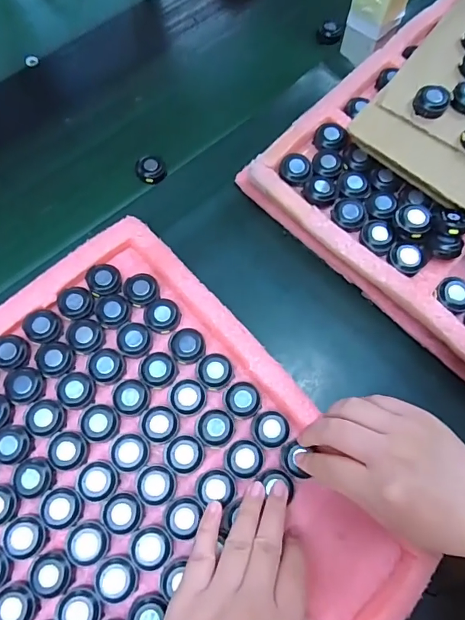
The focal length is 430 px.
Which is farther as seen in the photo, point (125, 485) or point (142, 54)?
point (142, 54)

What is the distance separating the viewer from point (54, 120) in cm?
49.6

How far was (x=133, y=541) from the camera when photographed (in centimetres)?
31.4

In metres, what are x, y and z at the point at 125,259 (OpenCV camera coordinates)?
(-0.099, -0.047, 0.401)

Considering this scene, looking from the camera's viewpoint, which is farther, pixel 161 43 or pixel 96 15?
pixel 96 15

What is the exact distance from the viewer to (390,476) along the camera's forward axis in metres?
0.268

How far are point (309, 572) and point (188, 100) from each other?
1.603 feet

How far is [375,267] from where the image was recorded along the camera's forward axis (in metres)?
0.363

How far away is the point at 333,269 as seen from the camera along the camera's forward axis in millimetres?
409

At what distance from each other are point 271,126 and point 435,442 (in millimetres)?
362

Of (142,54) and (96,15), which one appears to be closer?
(142,54)

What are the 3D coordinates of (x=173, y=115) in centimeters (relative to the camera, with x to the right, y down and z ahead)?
(-6.8, -22.4, 49.8)

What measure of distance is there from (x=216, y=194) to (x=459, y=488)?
324mm

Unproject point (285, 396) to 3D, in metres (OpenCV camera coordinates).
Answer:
(0.043, 0.070, 0.351)

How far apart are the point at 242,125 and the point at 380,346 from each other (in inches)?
11.23

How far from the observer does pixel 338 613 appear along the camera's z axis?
0.309 metres

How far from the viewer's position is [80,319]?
0.371 m

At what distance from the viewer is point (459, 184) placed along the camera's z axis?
1.216 ft

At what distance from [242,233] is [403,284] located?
15.2 cm

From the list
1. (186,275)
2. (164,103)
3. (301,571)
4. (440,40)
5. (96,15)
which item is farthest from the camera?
(96,15)

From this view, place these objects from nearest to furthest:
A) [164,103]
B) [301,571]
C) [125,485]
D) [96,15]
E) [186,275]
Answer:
[301,571] < [125,485] < [186,275] < [164,103] < [96,15]

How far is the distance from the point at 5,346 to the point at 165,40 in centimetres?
42.6

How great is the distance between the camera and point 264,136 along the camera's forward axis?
0.476m
